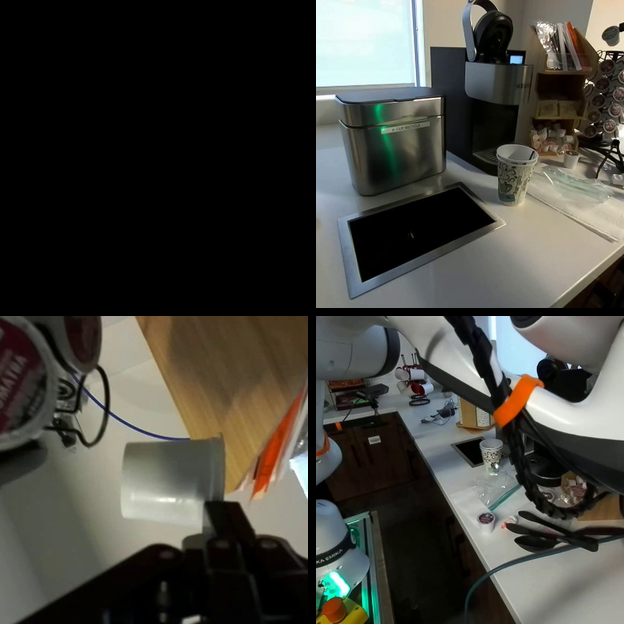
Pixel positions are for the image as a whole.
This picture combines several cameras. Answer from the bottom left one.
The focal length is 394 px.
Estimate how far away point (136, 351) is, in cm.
89.4
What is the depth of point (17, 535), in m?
0.888
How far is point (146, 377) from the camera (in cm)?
90.7
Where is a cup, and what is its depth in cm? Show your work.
Position in the image: (168, 481)
Edges: (120, 480), (224, 486)
Size in the image = √((224 - 120)² + (486 - 480)²) = 104 px
Real size ≈ 4.8 cm
Distance from the camera = focal length × real size / size in the image = 394 × 4.8 / 104 = 18.2 cm
